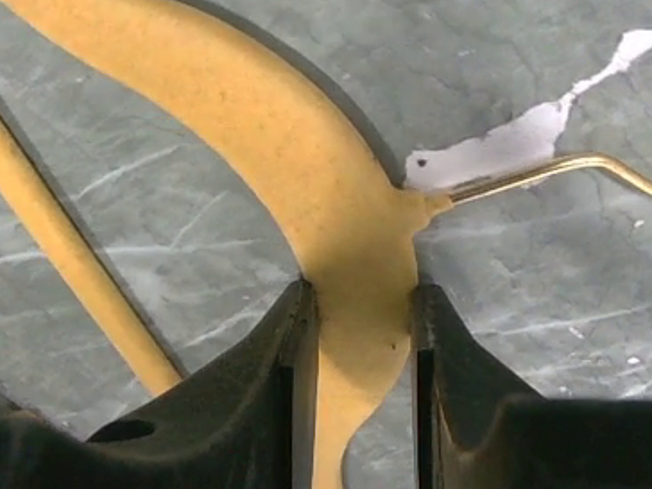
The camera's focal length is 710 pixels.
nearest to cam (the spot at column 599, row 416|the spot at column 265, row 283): the spot at column 599, row 416
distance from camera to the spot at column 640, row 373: 16.4 cm
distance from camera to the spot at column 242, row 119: 12.6 cm
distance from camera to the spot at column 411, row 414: 17.5 cm
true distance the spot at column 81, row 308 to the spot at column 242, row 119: 6.2 cm
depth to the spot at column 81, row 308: 16.0 cm
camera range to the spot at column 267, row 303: 15.6 cm
